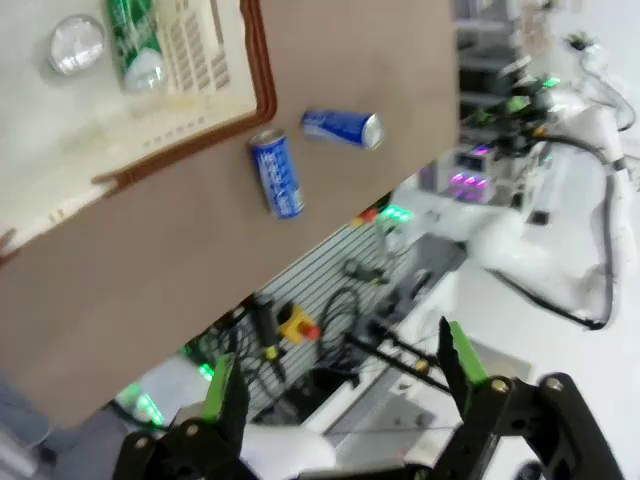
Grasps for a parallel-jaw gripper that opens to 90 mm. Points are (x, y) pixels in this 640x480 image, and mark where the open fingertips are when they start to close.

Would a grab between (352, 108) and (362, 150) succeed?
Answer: Yes

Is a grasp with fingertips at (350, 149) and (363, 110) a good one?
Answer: Yes

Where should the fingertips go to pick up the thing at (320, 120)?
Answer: [[353, 151], [360, 106]]

